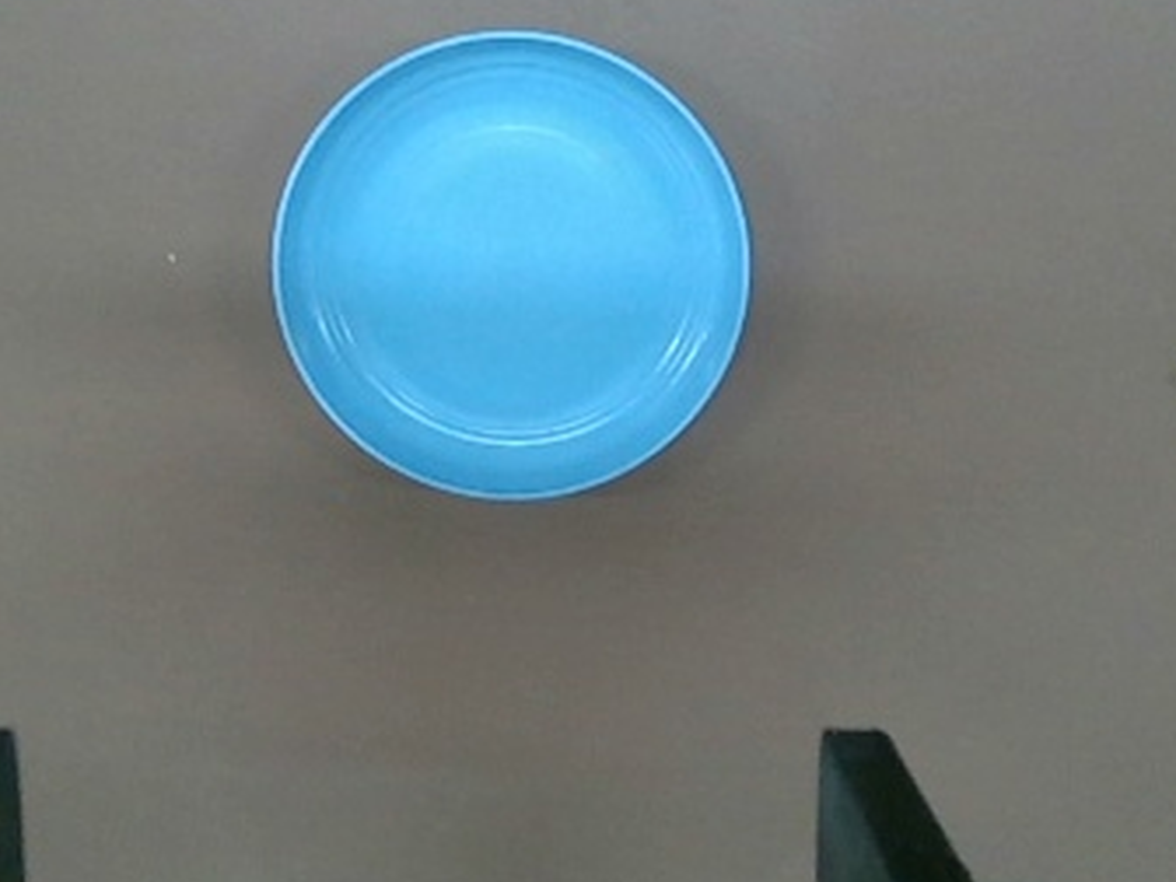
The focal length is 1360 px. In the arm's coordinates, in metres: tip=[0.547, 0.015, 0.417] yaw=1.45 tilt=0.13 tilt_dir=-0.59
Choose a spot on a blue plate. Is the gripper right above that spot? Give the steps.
Blue plate: at (509, 246)
Going straight down, the gripper lands at: (539, 195)
Error right in the image ≈ -0.014 m
Error up in the image ≈ -0.021 m
Image right, in the arm's axes = (cos(yaw), sin(yaw)) = (cos(1.45), sin(1.45)) = (0.121, 0.993)
Image up, in the arm's axes = (-sin(yaw), cos(yaw)) = (-0.993, 0.121)
Move = error right × image right + error up × image up = -0.014 × (0.121, 0.993) + (-0.021) × (-0.993, 0.121) = (0.019, -0.016) m
Target = tip + move = (0.547, 0.015) + (0.019, -0.016) = (0.566, -0.001) m
Distance to move = √(0.019² + (-0.016)²) = 0.025 m
Lined up (within 0.02 m)? 0.025 ≥ 0.02, so no
